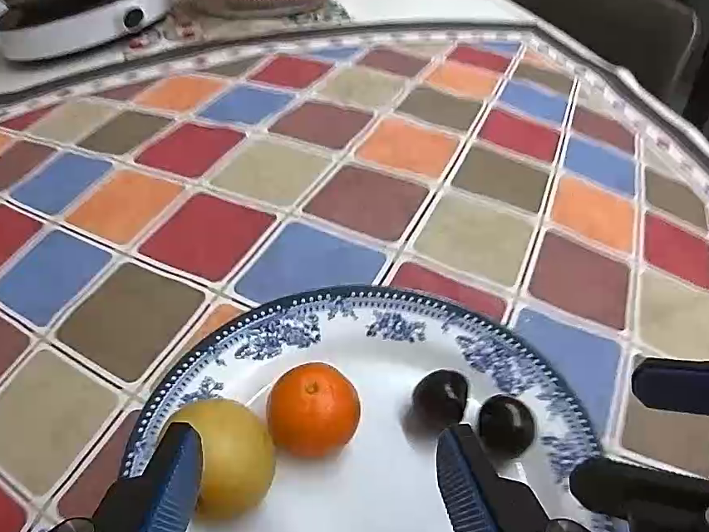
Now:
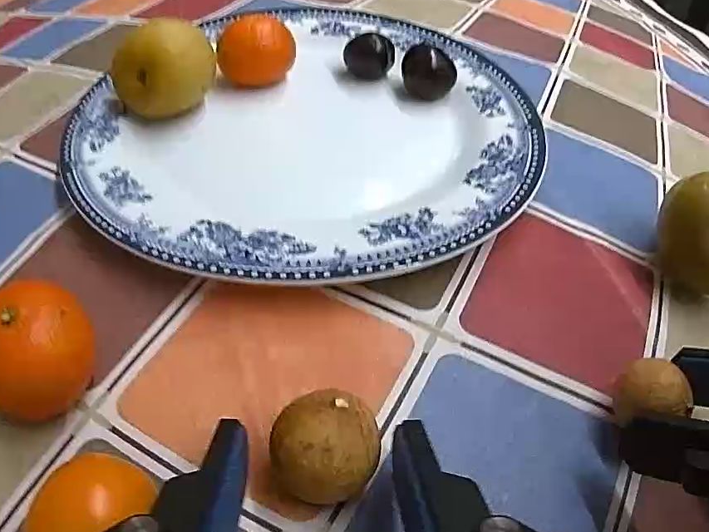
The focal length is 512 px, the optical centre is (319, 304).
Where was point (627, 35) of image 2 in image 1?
[686, 222]
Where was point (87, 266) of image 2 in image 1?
out of view
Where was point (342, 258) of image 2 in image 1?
out of view
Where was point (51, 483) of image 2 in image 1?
out of view
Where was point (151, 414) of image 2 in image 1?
out of view
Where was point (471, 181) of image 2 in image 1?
out of view
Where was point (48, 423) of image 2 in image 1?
out of view
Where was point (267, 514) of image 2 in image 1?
out of view
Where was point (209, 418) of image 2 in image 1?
out of view
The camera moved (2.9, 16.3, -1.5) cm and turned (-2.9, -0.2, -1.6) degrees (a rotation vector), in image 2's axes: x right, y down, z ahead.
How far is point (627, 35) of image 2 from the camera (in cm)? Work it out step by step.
Match in image 1: (686, 222)
Lens distortion: too large to triangulate
Depth by eye ≈ 34.4 cm
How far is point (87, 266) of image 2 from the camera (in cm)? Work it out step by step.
Match in image 1: out of view, so can't triangulate
Depth by eye ≈ 17.3 cm
